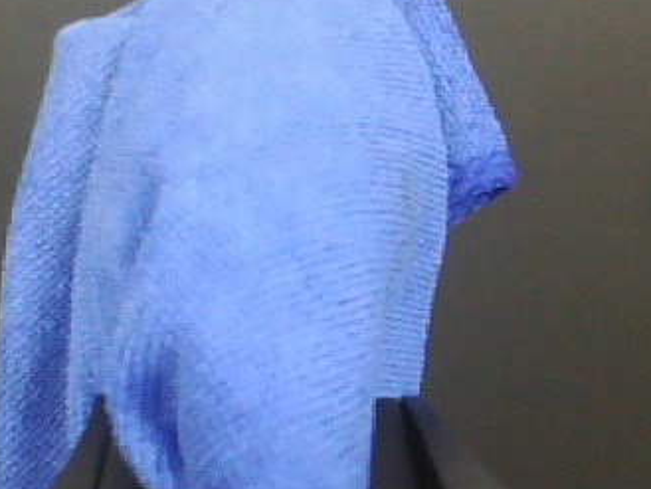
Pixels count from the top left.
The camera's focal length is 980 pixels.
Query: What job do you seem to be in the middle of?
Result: I seem to be picking up or handling a piece of blue fabric.
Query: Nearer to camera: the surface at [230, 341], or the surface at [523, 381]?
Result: The surface at [230, 341].
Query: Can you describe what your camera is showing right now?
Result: A draped, ribbed blue cloth fills much of the view against a plain dark brownish background, with dark gripper tips at the bottom edge.
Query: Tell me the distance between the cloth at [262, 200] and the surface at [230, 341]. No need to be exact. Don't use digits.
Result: Seventeen millimetres.
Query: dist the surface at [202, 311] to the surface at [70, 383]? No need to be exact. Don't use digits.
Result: Thirty-eight millimetres.
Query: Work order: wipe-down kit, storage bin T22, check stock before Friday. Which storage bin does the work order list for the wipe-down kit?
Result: Bin T22.
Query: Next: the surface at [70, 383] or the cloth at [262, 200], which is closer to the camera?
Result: The cloth at [262, 200].
